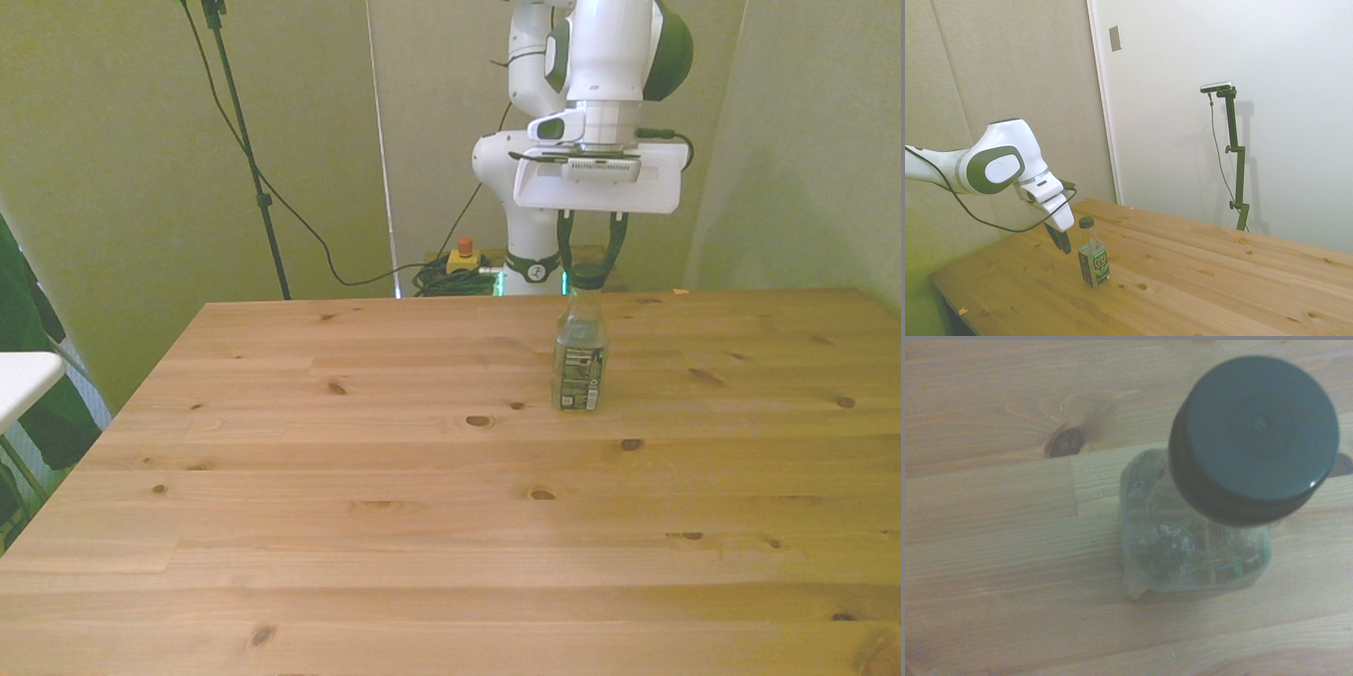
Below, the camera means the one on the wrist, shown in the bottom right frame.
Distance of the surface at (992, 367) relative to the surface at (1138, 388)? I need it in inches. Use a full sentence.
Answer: The distance from the surface at (1138, 388) to the surface at (992, 367) is 4.4 inches.
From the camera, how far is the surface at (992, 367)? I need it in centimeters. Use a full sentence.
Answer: The depth of the surface at (992, 367) is 32.2 centimeters.
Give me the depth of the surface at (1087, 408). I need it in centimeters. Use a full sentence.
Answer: Seen from the camera, the surface at (1087, 408) lies at a depth of 31.8 centimeters.
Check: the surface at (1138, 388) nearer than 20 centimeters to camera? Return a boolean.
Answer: False
